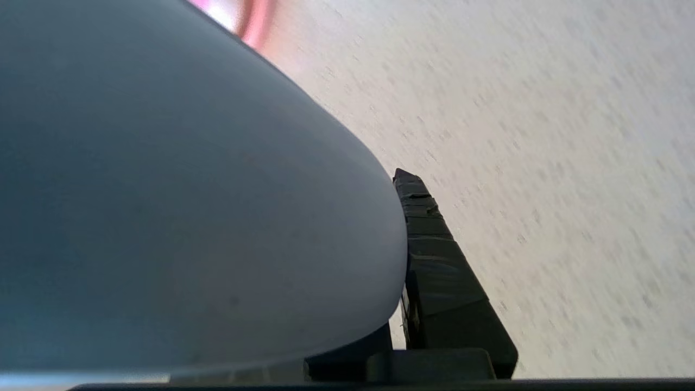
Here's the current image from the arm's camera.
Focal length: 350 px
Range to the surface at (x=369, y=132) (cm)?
Approximately 26.7 cm.
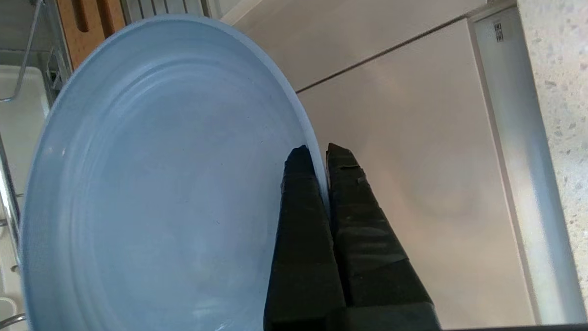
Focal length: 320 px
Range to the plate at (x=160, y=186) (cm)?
Approximately 20.3 cm.
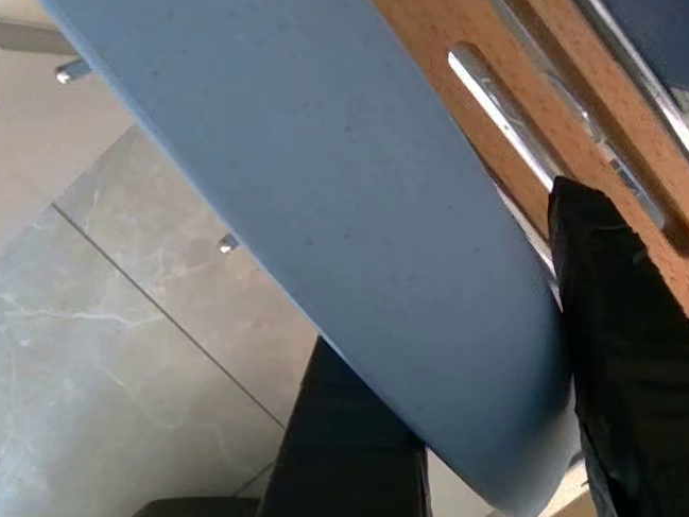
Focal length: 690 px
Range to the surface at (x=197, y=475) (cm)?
Approximately 89.0 cm.
